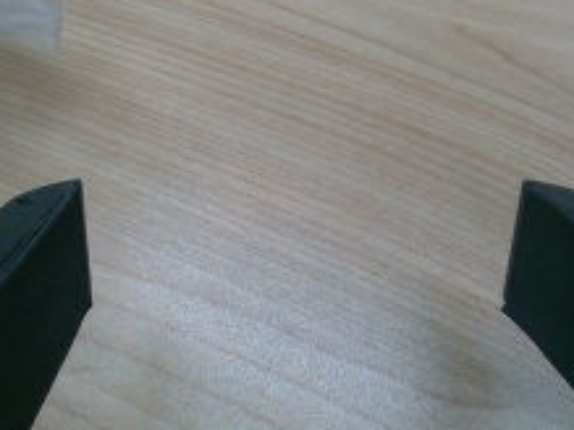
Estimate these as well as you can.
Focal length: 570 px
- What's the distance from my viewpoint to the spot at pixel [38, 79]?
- approximately 6.1in
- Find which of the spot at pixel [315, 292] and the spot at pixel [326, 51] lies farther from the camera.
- the spot at pixel [326, 51]
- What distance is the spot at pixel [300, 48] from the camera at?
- approximately 6.3in
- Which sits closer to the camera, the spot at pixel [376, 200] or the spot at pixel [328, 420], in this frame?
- the spot at pixel [328, 420]
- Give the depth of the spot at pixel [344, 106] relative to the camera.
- approximately 5.9in
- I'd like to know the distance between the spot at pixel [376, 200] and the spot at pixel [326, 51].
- approximately 1.9in
